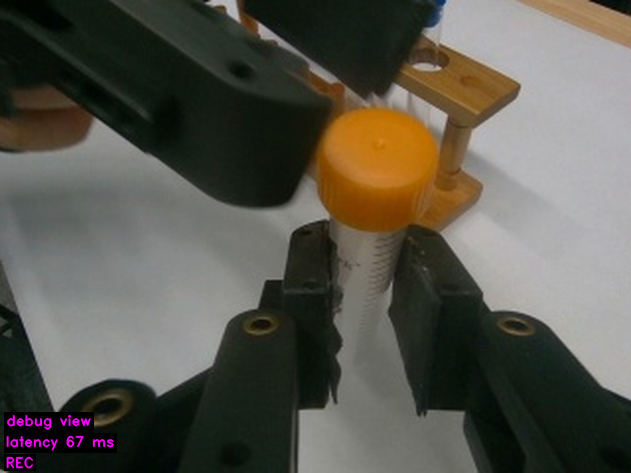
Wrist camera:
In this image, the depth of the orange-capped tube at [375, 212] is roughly 6 centimetres.
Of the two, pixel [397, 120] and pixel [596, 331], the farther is pixel [596, 331].
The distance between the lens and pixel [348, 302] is 10 centimetres.
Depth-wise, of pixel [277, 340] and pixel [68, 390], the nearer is pixel [277, 340].
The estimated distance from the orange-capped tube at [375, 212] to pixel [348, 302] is 4 centimetres.
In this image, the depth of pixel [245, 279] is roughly 25 centimetres.
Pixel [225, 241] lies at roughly 26 centimetres from the camera.
